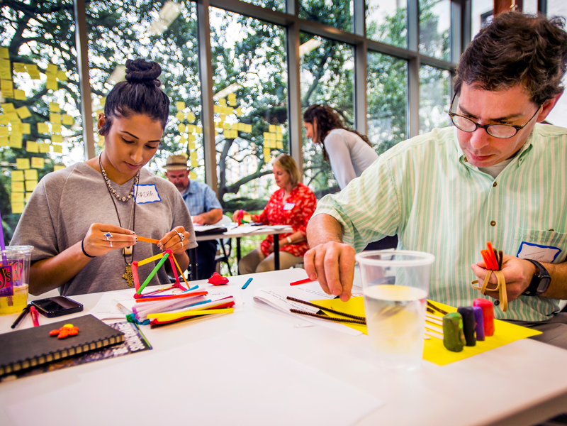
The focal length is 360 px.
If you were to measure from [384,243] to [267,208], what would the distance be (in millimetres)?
2073

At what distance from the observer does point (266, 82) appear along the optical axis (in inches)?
175

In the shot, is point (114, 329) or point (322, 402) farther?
point (114, 329)

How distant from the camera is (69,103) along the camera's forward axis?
3.23 m

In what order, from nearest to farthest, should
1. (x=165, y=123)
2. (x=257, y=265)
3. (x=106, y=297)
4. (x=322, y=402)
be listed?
(x=322, y=402) → (x=106, y=297) → (x=165, y=123) → (x=257, y=265)

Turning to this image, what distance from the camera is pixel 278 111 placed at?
4.58m

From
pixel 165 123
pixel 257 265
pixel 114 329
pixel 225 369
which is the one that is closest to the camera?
pixel 225 369

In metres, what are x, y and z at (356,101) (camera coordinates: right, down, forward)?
(1.05, -1.61, 5.27)

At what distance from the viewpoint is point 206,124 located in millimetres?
4008

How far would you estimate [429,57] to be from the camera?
586 centimetres

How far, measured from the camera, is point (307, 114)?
12.4ft

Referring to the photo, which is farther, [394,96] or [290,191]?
[394,96]

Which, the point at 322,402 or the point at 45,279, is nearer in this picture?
the point at 322,402

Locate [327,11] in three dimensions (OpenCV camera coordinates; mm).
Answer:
(579, -2667, 4832)

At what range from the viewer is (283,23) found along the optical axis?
4.54 metres

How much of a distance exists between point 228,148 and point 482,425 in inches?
157

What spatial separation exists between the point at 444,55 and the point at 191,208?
505 centimetres

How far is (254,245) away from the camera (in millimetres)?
4312

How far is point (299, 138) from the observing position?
183 inches

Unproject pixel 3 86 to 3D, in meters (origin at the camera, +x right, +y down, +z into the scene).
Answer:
(-2.26, -1.02, 2.94)

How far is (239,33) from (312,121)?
1.50m

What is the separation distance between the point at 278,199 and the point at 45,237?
113 inches

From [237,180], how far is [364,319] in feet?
11.8
